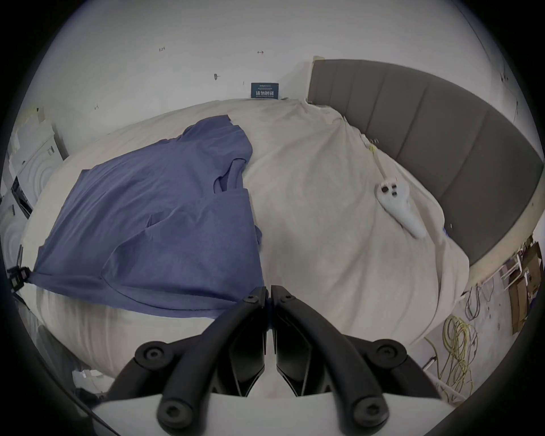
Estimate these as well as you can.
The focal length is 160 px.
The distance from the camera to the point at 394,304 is 0.15 metres.
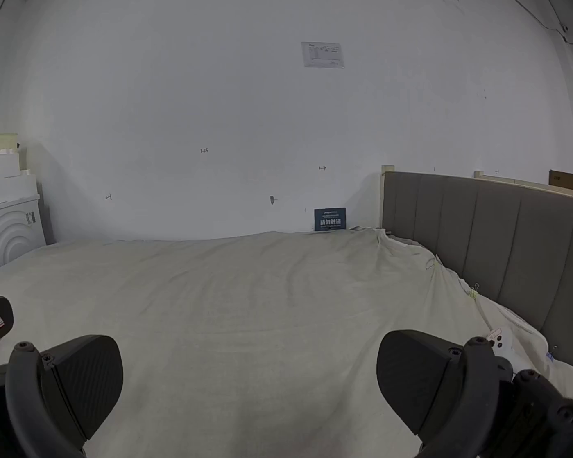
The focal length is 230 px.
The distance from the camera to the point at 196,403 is 0.29 metres.
